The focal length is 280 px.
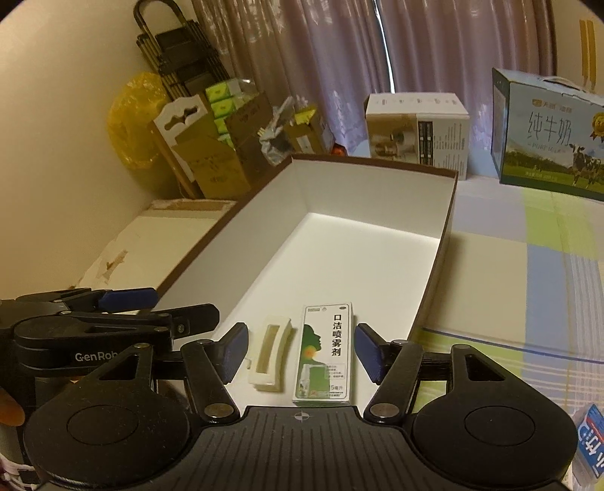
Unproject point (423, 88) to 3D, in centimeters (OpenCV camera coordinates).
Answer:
(61.4, -85.1, 112.4)

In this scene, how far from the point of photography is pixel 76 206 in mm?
1052

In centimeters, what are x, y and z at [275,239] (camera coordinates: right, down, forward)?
(-3.9, -3.0, 42.8)

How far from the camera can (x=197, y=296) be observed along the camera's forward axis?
322mm

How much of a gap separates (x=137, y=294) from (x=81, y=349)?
14.4 cm

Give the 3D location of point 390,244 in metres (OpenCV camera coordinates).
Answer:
(0.129, -0.021, 0.393)

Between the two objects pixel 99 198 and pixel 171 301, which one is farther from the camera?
pixel 99 198

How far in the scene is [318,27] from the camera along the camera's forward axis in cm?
107.9

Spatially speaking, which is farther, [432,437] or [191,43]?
[191,43]

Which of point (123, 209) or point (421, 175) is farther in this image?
point (123, 209)

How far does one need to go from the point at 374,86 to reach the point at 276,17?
2.190 ft

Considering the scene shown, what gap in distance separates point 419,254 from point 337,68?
133.1 centimetres

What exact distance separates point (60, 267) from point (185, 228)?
73.4 centimetres

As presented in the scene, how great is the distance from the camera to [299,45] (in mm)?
1204

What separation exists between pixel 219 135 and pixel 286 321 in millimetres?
1218

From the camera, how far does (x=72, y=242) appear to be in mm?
1070

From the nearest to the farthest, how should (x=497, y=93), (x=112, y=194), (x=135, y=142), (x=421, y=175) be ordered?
(x=421, y=175) < (x=497, y=93) < (x=135, y=142) < (x=112, y=194)

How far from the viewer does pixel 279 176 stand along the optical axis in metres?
0.397

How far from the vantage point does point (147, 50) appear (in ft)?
3.488

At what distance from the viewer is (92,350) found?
90mm

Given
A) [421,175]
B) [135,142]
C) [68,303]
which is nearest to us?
[68,303]

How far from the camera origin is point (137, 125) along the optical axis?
1.039m

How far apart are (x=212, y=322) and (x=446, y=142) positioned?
0.455 meters
